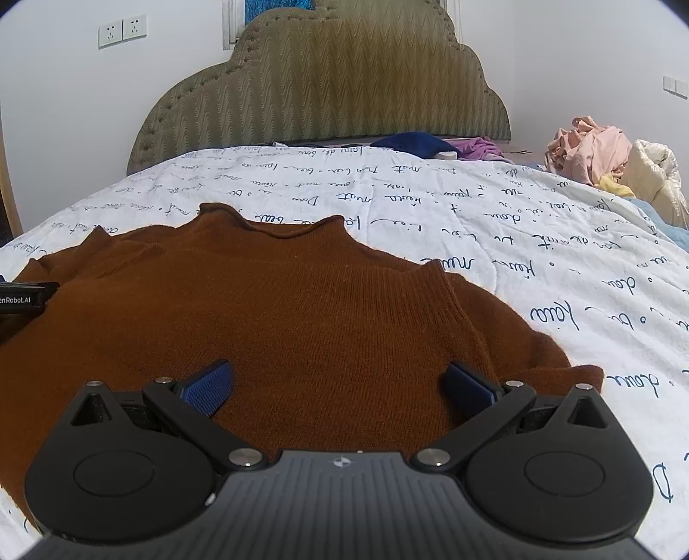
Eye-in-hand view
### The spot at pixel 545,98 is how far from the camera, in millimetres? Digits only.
1452

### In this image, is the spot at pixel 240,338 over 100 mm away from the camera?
Yes

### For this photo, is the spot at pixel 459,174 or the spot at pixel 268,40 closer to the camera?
spot at pixel 459,174

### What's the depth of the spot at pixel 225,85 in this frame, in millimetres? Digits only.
856

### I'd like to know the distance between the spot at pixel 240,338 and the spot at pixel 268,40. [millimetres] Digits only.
1126

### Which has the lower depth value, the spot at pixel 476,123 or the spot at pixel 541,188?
spot at pixel 541,188

